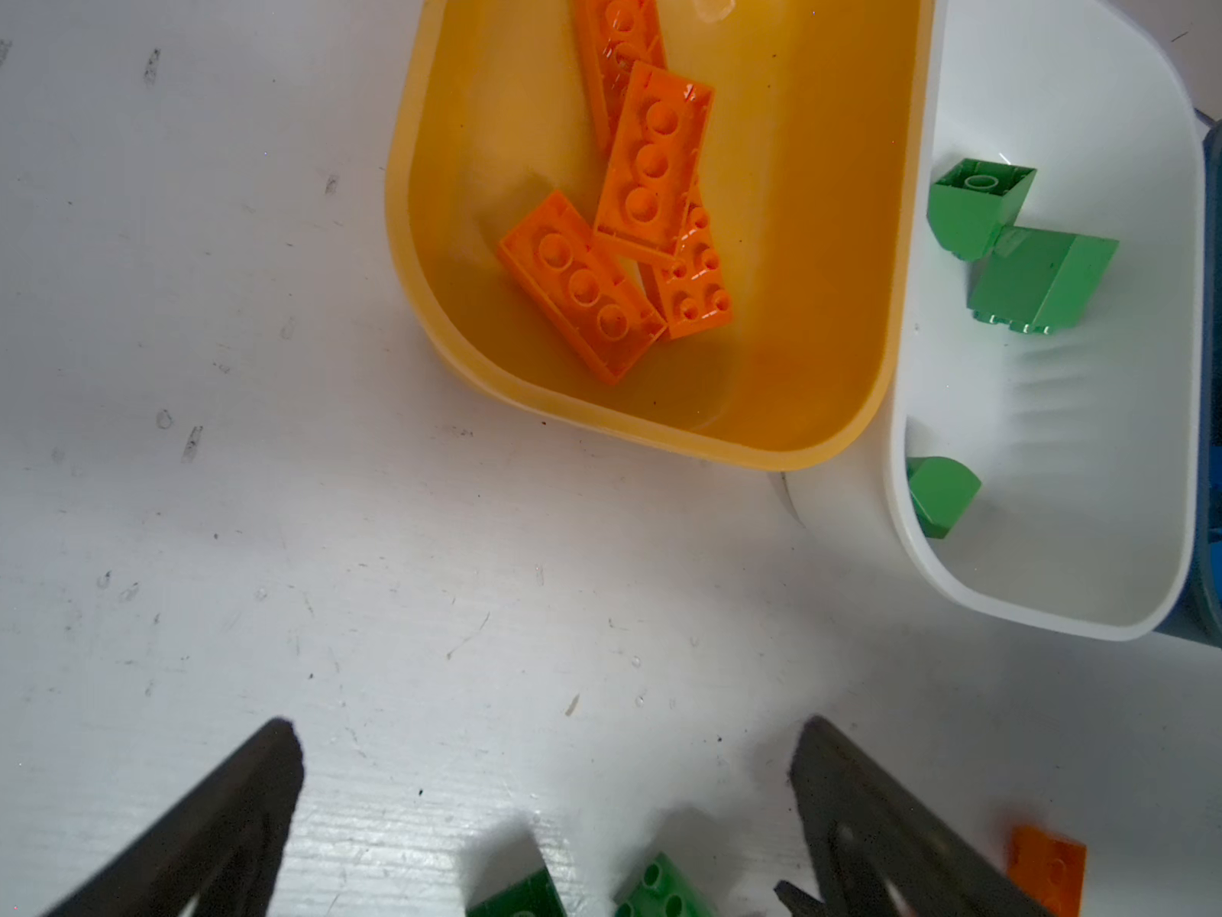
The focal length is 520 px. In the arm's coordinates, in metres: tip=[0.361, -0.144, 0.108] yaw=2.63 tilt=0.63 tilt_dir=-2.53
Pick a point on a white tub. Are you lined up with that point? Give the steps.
White tub: pixel (1083, 491)
Where the gripper would land if lowered vertically: (455, 623)
Gap right in the picture ~ 0.284 m
Gap up in the picture ~ 0.044 m
Picture right, in the arm's axes = (cos(yaw), sin(yaw)) = (cos(2.63), sin(2.63)) = (-0.872, 0.490)
Picture up, in the arm's axes = (-sin(yaw), cos(yaw)) = (-0.490, -0.872)
Move = gap right * picture right + gap up * picture up = 0.284 * (-0.872, 0.490) + 0.044 * (-0.490, -0.872) = (-0.269, 0.101) m
New position = tip + move = (0.361, -0.144) + (-0.269, 0.101) = (0.092, -0.043) m
Distance to move = sqrt((-0.269)**2 + 0.101**2) = 0.287 m
Lined up (within 0.02 m)? 0.287 >= 0.02, so no
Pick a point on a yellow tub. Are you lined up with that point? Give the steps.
Yellow tub: pixel (646, 438)
Where the gripper would land if lowered vertically: (455, 623)
Gap right in the picture ~ 0.040 m
Gap up in the picture ~ 0.057 m
Picture right, in the arm's axes = (cos(yaw), sin(yaw)) = (cos(2.63), sin(2.63)) = (-0.872, 0.490)
Picture up, in the arm's axes = (-sin(yaw), cos(yaw)) = (-0.490, -0.872)
Move = gap right * picture right + gap up * picture up = 0.040 * (-0.872, 0.490) + 0.057 * (-0.490, -0.872) = (-0.063, -0.030) m
New position = tip + move = (0.361, -0.144) + (-0.063, -0.030) = (0.298, -0.174) m
Distance to move = sqrt((-0.063)**2 + (-0.030)**2) = 0.070 m
Lined up (within 0.02 m)? 0.070 >= 0.02, so no
